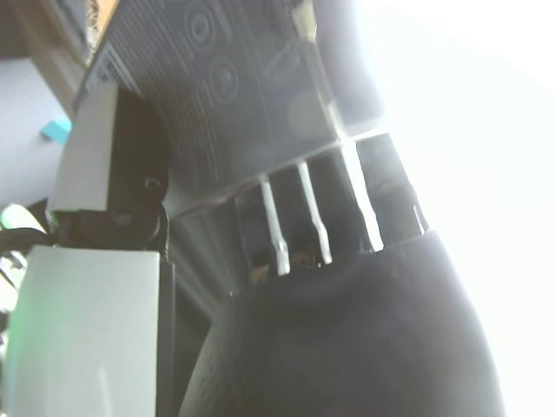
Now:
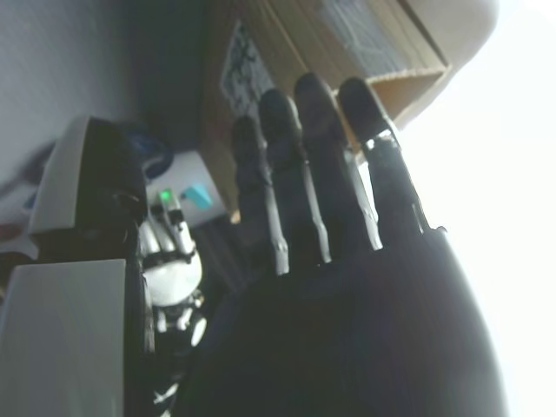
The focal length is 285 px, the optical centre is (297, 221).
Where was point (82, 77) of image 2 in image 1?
out of view
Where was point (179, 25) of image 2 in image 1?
out of view
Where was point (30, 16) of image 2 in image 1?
out of view
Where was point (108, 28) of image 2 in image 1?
out of view
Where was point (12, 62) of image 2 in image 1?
out of view
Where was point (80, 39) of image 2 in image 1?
out of view
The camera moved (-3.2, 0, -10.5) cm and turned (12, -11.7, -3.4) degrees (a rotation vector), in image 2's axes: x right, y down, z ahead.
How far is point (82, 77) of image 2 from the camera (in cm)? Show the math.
Match in image 1: out of view, so can't triangulate
Depth by eye ≈ 23.7 cm
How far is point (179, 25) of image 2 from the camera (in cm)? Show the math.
Match in image 1: out of view, so can't triangulate
Depth by eye ≈ 24.0 cm
